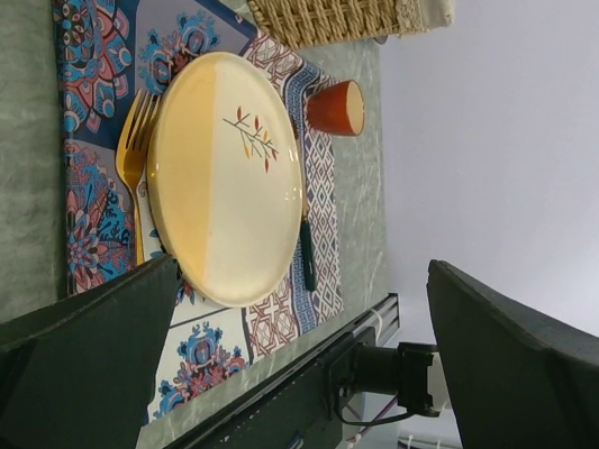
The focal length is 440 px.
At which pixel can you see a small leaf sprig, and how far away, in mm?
[256, 141], 397 mm

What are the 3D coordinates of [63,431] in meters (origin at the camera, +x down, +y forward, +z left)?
(0.040, 0.087, 0.045)

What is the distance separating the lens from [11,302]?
0.21 m

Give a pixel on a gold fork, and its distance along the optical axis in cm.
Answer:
(136,156), 27.7 cm

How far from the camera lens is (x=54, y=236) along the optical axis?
0.767ft

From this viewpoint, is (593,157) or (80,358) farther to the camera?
(593,157)

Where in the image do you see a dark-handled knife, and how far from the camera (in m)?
[308, 257], 0.500 m

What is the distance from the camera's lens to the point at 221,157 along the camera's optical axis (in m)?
0.35

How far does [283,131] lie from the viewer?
1.447 feet

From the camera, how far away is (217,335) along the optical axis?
353 millimetres

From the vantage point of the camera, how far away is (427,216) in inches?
33.68

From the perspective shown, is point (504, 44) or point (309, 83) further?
point (504, 44)

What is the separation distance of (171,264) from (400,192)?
2.537 ft

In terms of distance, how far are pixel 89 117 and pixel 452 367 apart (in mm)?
217

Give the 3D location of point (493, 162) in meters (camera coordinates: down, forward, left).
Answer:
(-0.116, 0.799, -0.363)

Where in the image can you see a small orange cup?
(338,108)

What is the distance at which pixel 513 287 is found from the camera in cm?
79.7

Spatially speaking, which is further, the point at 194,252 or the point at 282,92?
the point at 282,92

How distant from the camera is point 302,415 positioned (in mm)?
483

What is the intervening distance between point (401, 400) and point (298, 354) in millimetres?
173

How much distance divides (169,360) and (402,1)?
0.34m
